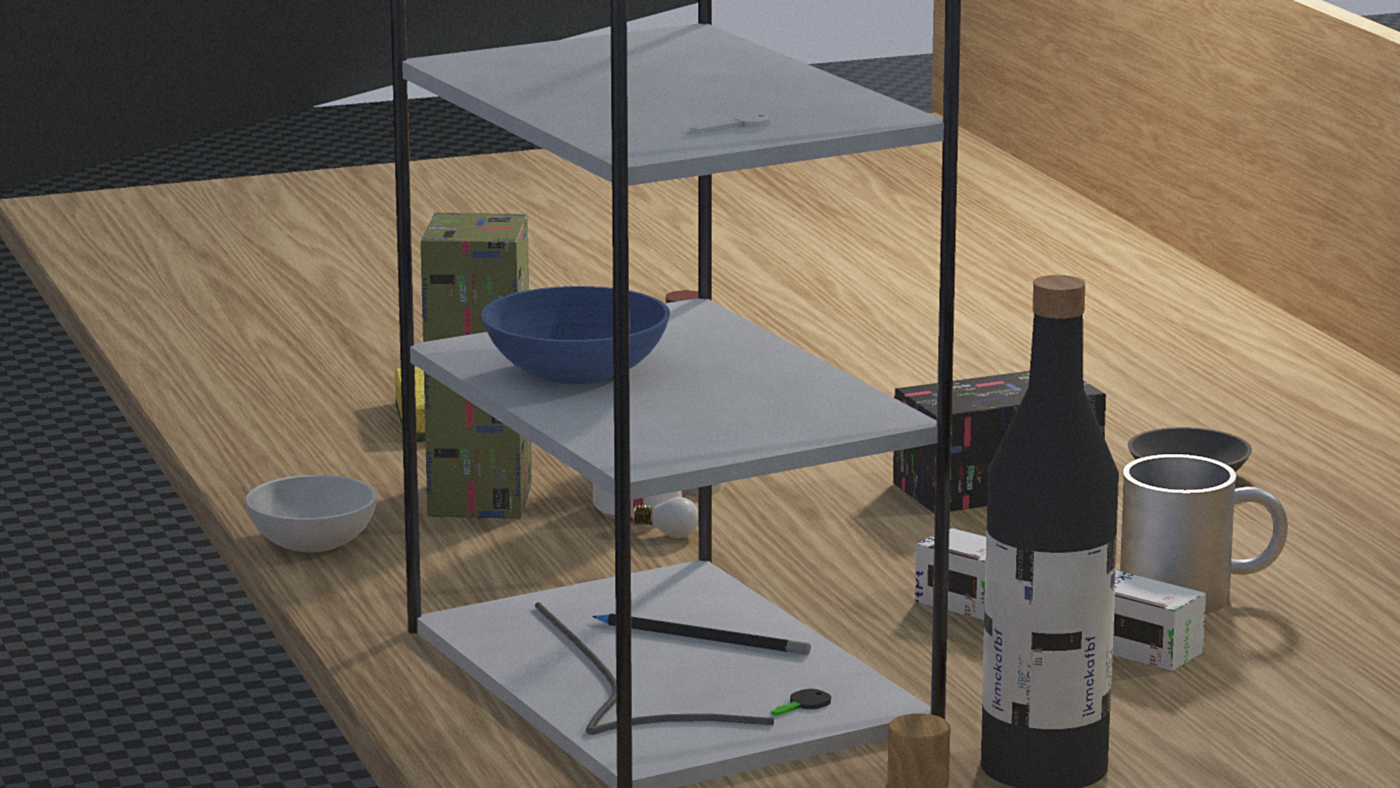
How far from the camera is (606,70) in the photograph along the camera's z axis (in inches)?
89.28

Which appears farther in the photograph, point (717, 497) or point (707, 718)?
point (717, 497)

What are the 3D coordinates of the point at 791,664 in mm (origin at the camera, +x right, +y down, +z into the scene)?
(58, 170, 2334)

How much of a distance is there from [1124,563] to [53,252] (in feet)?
3.896

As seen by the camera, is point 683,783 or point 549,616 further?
point 549,616

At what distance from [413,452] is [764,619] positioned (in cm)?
25.2

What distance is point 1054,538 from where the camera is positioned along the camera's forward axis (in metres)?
2.127

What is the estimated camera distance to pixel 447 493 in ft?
8.567

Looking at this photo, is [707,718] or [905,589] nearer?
[707,718]

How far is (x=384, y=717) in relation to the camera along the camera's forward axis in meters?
2.282

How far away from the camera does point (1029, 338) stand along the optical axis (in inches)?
118.62

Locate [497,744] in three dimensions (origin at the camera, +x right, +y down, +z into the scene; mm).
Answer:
(-123, 212, 2243)

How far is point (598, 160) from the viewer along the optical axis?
2070 millimetres

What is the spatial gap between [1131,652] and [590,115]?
51.3 cm

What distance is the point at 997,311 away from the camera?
10.117ft

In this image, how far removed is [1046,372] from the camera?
2.121 m

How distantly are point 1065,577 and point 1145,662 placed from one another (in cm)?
24.5
